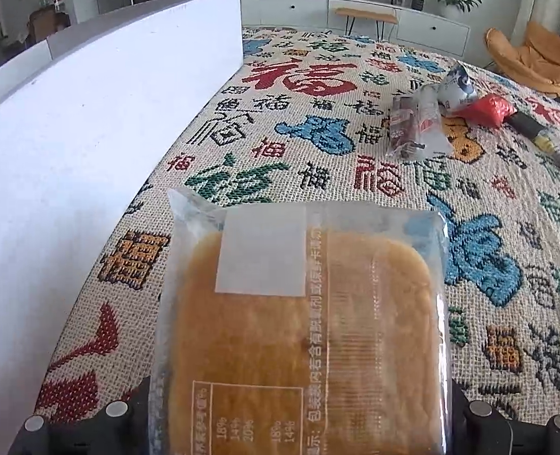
camera range to the point at (262, 327) ... 7 cm
Distance (the point at (389, 416), the point at (55, 331)) ... 14 cm
front-most of the point at (479, 50), the point at (146, 220) ... The point at (146, 220)
the point at (361, 284) → the point at (262, 327) length ... 3 cm
